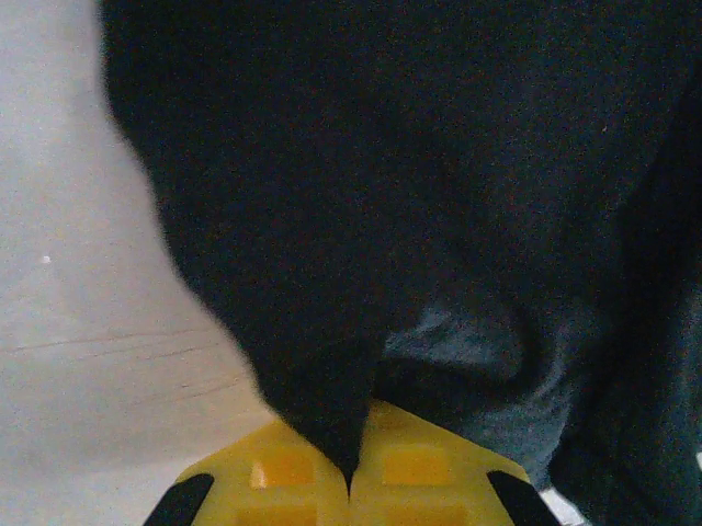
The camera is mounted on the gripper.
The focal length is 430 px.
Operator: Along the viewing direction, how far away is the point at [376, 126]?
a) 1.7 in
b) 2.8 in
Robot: b
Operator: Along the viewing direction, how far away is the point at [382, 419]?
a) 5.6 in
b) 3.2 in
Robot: b
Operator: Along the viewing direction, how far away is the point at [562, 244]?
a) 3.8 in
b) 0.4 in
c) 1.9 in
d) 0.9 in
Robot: a
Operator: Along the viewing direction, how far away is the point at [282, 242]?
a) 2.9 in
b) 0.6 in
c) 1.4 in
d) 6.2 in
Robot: a
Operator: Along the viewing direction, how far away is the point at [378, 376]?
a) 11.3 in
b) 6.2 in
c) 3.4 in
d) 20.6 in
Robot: c
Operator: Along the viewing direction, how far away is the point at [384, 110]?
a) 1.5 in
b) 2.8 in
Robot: b
